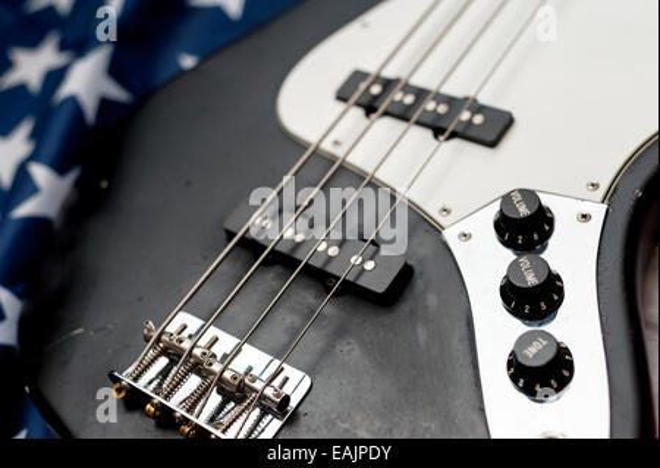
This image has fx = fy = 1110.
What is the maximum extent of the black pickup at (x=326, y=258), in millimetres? 87
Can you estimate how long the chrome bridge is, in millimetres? 84
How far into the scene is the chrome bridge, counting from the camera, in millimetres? 498
